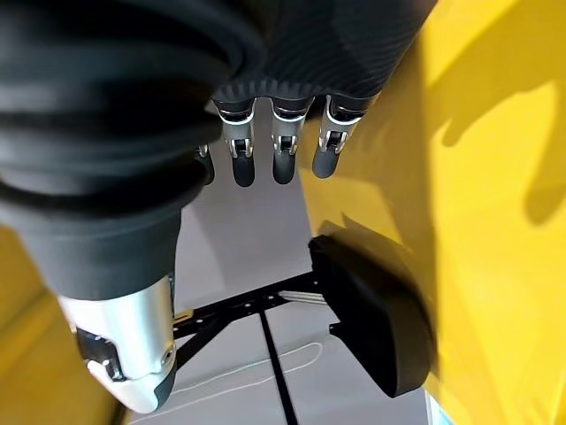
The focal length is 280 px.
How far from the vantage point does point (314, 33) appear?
6.4cm

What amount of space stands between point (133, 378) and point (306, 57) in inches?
3.91

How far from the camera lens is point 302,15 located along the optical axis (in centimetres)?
5.9

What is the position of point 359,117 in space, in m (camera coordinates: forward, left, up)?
(0.132, -0.042, 0.052)

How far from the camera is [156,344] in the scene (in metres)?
0.08

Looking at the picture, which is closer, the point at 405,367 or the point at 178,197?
the point at 178,197

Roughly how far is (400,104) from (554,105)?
3.95 inches

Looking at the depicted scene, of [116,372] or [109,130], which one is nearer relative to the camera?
[109,130]

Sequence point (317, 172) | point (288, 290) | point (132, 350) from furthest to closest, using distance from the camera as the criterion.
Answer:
point (288, 290) > point (317, 172) > point (132, 350)

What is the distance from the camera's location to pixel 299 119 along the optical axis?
13.7 cm

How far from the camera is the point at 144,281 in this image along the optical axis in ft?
0.21

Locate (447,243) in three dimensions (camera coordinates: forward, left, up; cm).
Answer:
(19.6, -12.5, -1.1)

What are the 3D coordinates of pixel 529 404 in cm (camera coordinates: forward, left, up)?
(16.9, -16.1, -11.0)

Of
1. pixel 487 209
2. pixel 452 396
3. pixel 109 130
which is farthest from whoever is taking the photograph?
pixel 452 396

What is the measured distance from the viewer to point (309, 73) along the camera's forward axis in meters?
0.08

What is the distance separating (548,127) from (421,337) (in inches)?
7.70

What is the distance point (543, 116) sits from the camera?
0.12 m

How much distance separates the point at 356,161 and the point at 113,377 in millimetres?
271

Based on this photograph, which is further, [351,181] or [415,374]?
[351,181]

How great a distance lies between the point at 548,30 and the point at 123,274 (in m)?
0.17

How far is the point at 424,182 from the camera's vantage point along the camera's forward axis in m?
0.20

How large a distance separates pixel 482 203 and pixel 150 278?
0.584 feet

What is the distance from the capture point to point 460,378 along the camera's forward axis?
0.761ft
